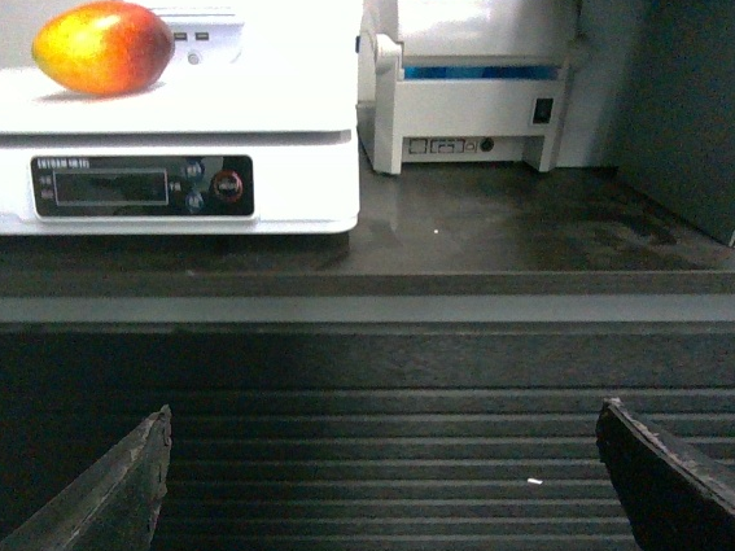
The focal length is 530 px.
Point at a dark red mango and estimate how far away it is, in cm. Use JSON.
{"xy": [101, 46], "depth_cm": 33.0}
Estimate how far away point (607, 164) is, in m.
0.510
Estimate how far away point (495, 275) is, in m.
0.319
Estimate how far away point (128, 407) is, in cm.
36.0
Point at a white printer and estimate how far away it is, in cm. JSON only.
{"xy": [469, 78], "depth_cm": 45.3}
